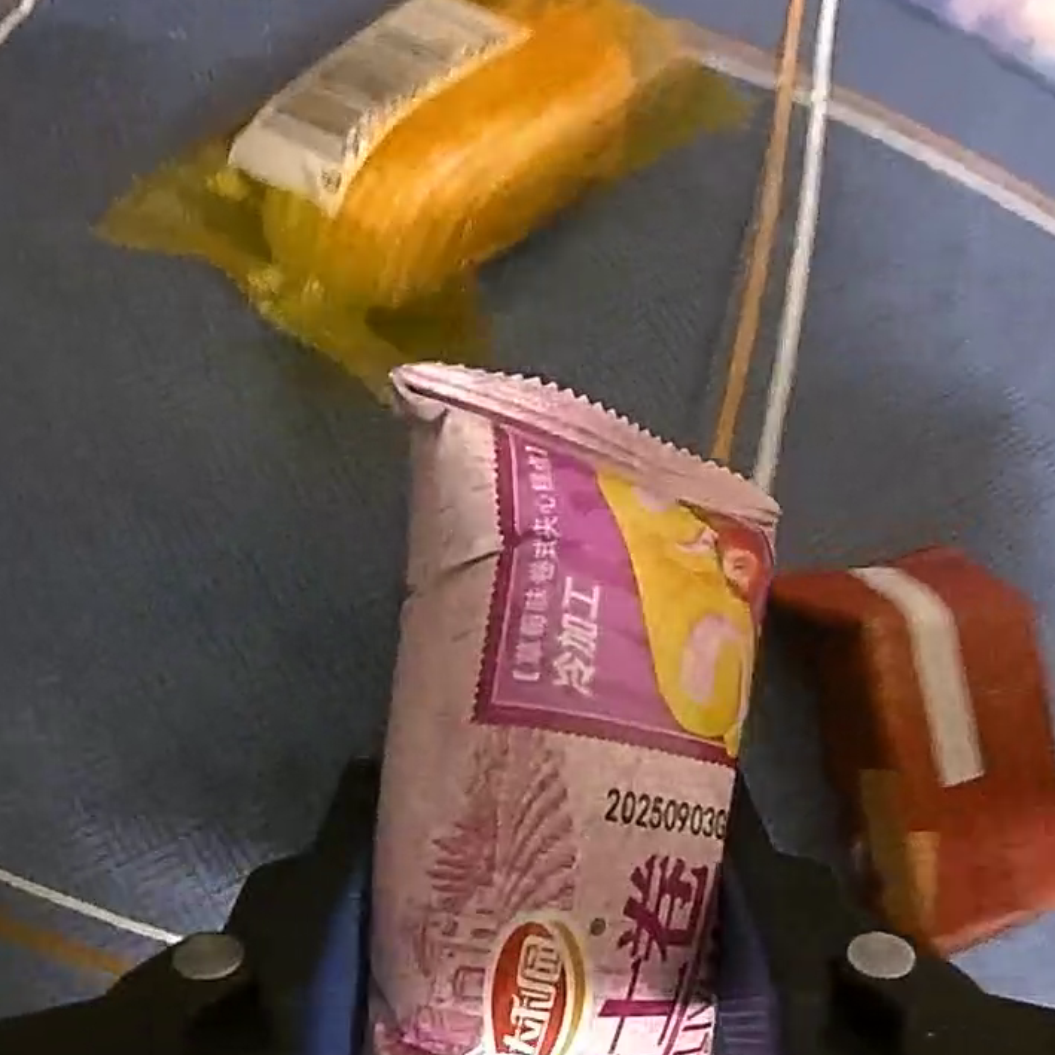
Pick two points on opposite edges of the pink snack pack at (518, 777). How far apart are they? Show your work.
Physical size ≈ 3.9 cm
Edges: (384, 765), (729, 797)
Size in the image = √((729 − 384)² + (797 − 765)²) = 346 px
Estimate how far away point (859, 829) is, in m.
0.15
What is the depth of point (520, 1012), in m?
0.09
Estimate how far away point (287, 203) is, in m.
0.13
